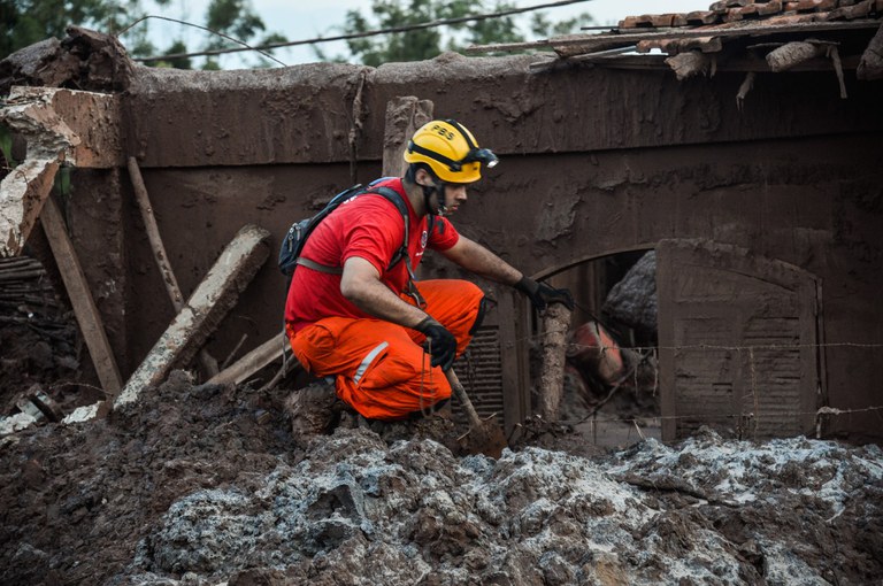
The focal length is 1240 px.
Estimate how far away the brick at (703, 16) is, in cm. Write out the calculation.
Edge pixels: (687, 17), (721, 17)
Physical size ≈ 18.4 cm
Apparent size = 721 - 687 = 34 px
Depth = focal length × physical size / apparent size = 1240 × 18.4 / 34 = 671.1 cm
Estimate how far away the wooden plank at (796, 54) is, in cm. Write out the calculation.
Edge pixels: (767, 66), (818, 45)
Physical size ≈ 25.3 cm
Apparent size = √((818 - 767)² + (66 - 45)²) = 55 px
Depth = focal length × physical size / apparent size = 1240 × 25.3 / 55 = 570.4 cm
